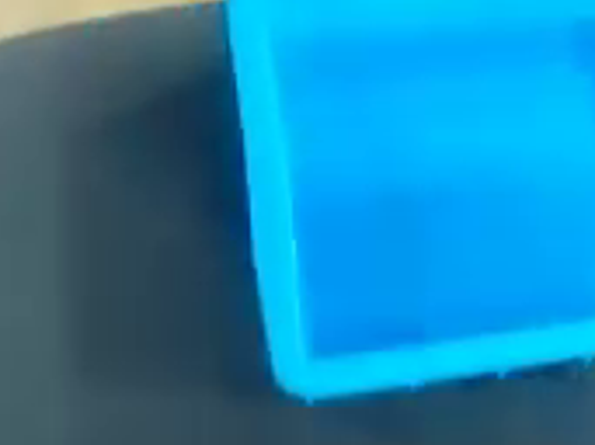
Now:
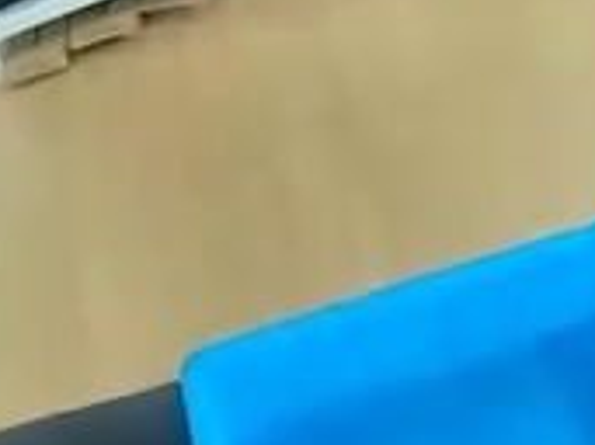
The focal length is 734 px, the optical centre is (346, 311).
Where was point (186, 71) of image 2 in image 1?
out of view
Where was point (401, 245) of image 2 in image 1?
hidden
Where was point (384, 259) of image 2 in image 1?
hidden
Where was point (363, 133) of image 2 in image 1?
out of view
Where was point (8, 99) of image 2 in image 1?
out of view
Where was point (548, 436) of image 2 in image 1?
[562, 104]
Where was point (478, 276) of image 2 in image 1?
out of view
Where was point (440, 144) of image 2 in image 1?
out of view
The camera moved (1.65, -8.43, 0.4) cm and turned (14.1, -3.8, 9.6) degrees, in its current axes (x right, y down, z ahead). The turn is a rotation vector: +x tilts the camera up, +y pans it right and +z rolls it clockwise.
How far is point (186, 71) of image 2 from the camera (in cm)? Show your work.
Same point in image 1: out of view, so can't triangulate
Depth ≈ 149.5 cm
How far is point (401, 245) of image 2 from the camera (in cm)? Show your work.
Same point in image 1: hidden, so can't triangulate
Depth ≈ 123.6 cm
